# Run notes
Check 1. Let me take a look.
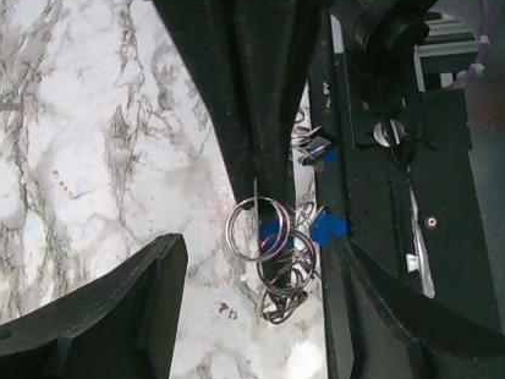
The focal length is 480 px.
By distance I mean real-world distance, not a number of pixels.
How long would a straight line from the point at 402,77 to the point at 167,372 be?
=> 16.9 inches
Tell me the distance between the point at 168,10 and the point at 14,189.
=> 18.0 inches
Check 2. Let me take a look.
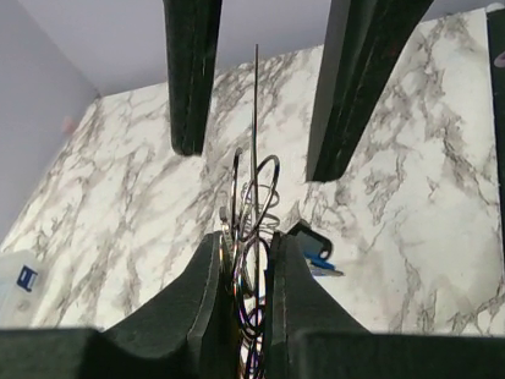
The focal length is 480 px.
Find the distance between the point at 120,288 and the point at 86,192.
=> 8.8 inches
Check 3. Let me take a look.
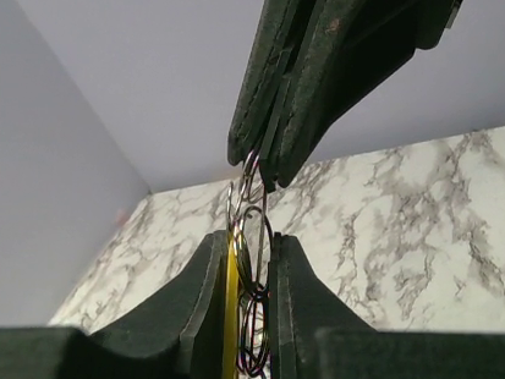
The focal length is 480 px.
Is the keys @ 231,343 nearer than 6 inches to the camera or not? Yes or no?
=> yes
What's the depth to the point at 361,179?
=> 28.4 inches
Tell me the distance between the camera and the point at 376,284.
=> 21.4 inches
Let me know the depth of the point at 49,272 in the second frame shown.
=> 26.0 inches
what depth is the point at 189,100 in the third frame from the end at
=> 20.5 inches
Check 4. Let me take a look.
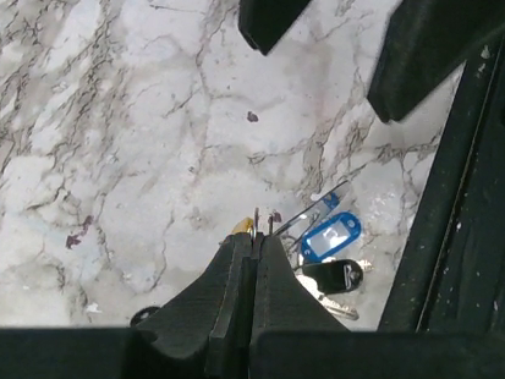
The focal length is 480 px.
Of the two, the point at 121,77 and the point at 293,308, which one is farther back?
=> the point at 121,77
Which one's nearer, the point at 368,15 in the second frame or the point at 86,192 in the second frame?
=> the point at 368,15 in the second frame
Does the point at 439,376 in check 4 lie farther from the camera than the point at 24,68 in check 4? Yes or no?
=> no
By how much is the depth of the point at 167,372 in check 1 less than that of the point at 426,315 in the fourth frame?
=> 7.9 inches
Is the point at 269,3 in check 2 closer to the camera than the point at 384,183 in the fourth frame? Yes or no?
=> no
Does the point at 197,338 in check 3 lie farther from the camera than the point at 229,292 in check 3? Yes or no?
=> no
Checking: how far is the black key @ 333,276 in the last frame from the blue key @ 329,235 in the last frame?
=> 1.2 inches
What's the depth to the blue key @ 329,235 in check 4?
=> 13.2 inches
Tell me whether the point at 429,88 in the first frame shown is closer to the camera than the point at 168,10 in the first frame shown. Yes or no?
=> no
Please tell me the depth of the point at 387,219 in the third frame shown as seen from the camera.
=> 24.6 inches
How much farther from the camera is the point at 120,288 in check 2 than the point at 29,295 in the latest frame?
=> 10.7 inches
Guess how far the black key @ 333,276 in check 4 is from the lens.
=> 12.7 inches
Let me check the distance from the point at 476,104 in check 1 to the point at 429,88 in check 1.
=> 1.9 inches
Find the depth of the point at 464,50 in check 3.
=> 25.8 inches
